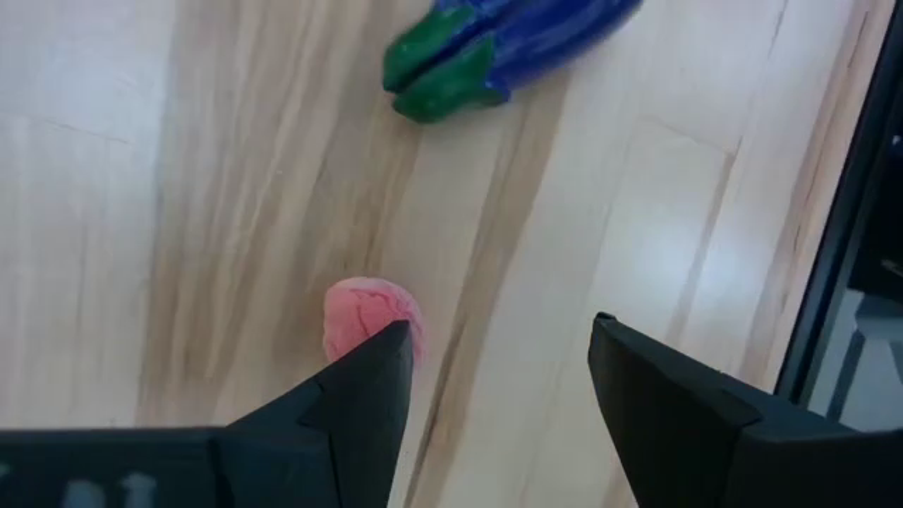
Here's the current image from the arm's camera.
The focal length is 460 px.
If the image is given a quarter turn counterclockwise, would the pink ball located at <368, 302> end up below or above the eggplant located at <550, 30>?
Below
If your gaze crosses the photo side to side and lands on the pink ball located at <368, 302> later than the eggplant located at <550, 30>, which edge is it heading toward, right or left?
Left
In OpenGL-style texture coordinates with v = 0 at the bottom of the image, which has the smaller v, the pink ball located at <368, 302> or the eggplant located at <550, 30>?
The pink ball
